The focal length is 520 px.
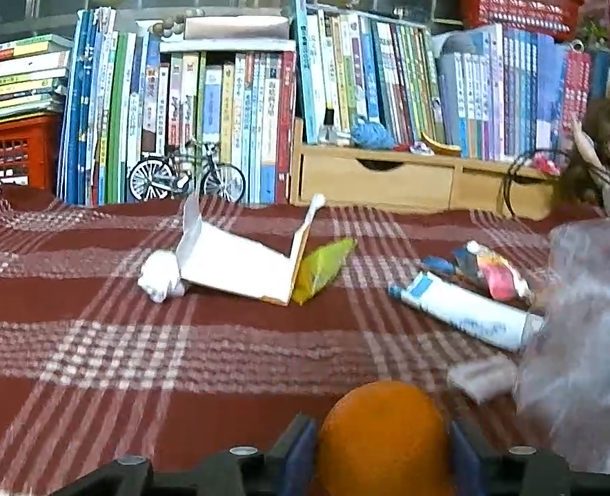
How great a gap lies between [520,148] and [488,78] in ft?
0.45

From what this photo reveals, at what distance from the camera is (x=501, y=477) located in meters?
0.09

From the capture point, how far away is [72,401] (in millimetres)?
255

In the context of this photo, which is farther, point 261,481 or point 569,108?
point 569,108

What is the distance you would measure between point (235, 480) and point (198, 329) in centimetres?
26.4

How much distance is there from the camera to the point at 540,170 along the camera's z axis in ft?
2.54

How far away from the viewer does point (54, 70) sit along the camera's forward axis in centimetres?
67.1

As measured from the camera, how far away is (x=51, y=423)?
234 millimetres

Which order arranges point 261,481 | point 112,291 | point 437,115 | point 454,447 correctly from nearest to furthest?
point 261,481, point 454,447, point 112,291, point 437,115

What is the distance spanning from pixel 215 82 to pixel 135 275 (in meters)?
0.43

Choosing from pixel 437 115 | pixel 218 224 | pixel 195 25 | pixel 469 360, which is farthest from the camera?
pixel 437 115

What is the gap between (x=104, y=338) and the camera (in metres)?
0.32

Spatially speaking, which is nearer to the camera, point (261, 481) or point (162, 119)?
point (261, 481)

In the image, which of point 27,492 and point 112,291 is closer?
point 27,492

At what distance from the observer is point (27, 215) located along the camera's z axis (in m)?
0.61

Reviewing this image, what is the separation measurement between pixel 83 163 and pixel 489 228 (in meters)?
0.60

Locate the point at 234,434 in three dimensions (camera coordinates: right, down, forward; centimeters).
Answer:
(-3.7, 9.0, 24.1)

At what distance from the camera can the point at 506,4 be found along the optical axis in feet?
2.49

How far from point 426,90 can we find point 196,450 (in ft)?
2.37

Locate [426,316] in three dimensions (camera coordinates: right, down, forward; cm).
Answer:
(9.2, 5.2, 38.3)

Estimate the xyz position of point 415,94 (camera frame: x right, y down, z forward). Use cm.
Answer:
(17.3, -25.5, 80.7)

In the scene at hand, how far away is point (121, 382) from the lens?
27.7cm

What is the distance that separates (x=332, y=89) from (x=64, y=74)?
0.41 meters
